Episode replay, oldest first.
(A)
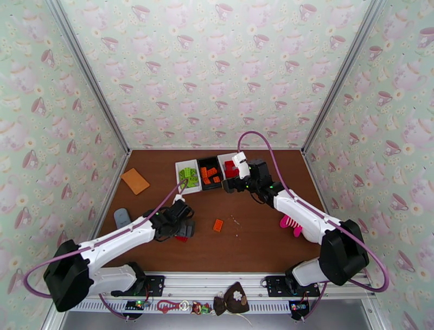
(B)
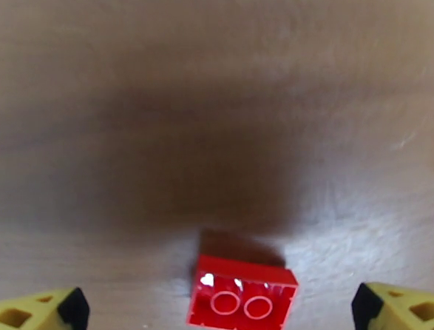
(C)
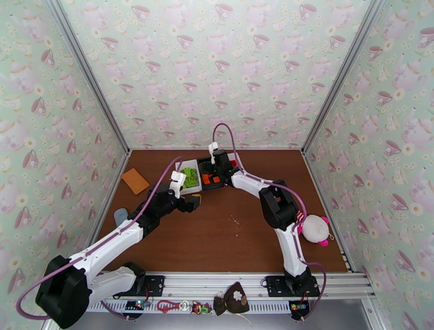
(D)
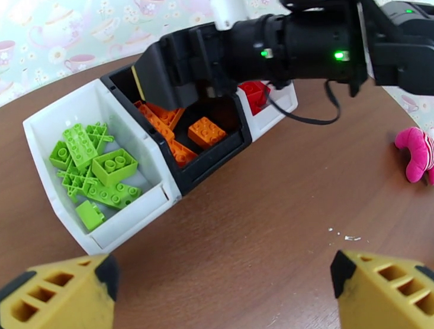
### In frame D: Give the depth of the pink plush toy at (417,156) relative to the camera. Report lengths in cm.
Estimated at 34.9 cm.

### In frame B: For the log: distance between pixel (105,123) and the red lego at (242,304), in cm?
Looks like 10.7 cm.

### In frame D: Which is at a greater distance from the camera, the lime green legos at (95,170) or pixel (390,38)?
The lime green legos at (95,170), I'd say.

